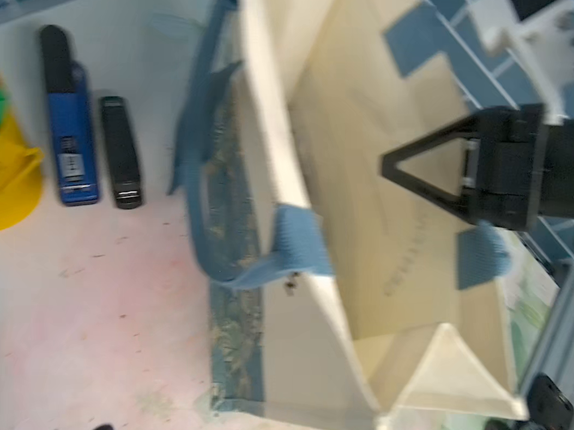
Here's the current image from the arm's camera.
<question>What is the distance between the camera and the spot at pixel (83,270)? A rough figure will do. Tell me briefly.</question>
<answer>About 35 cm from the camera.</answer>
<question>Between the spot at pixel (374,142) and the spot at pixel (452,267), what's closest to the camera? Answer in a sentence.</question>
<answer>Pretty sure it's the spot at pixel (452,267).</answer>
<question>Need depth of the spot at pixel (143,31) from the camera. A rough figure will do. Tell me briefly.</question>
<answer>Close to 46 cm.</answer>
